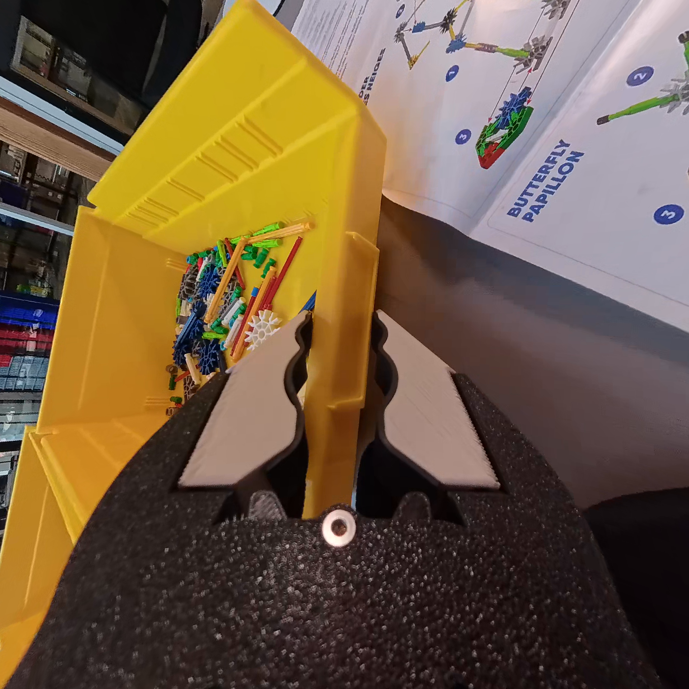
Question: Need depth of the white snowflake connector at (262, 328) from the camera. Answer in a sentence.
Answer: In camera coordinates, the white snowflake connector at (262, 328) has a depth of 21.4 cm.

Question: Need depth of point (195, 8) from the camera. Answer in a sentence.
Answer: In camera coordinates, point (195, 8) has a depth of 130.1 cm.

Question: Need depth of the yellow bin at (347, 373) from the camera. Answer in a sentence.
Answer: In camera coordinates, the yellow bin at (347, 373) has a depth of 13.0 cm.

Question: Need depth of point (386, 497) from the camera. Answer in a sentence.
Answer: In camera coordinates, point (386, 497) has a depth of 15.1 cm.

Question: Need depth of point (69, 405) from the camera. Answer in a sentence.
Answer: In camera coordinates, point (69, 405) has a depth of 27.1 cm.

